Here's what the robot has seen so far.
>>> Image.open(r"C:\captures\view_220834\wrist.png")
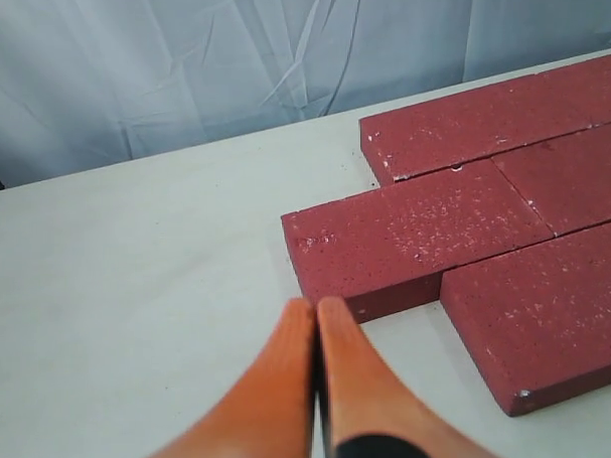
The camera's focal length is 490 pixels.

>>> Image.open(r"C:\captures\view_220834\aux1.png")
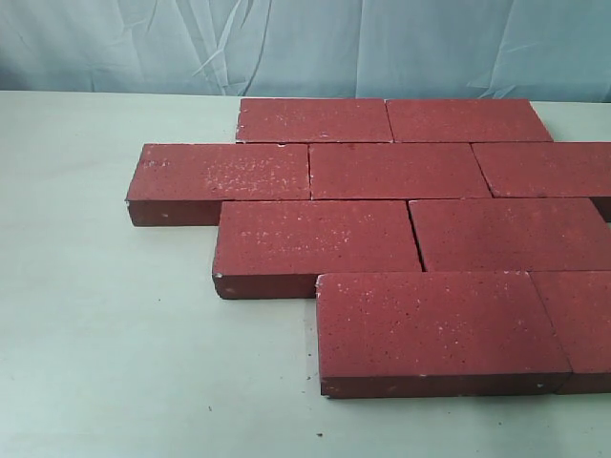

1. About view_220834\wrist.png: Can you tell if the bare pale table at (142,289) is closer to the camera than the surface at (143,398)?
No.
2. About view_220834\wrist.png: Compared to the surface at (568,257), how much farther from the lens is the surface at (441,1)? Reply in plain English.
About 19.4 centimetres.
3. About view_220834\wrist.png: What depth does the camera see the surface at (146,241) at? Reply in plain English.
57.5 centimetres, roughly.
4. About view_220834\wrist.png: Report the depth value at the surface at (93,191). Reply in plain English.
I'd say 64.1 centimetres.
